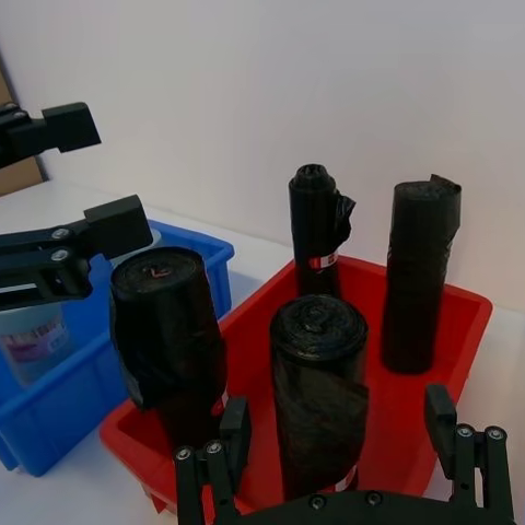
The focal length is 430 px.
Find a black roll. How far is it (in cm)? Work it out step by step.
Pixel: (424, 207)
Opposite edges: (387, 270), (444, 276)
Span in pixels = sqrt((444 - 387)^2 + (276 - 270)^2) = 57 px
Actual span: about 4.2 cm
Distance from the camera = focal length * actual span / span in pixels = 430 * 4.2 / 57 = 31.7 cm
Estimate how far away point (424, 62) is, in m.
0.38
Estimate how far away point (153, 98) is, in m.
0.55
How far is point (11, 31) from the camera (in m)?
0.62
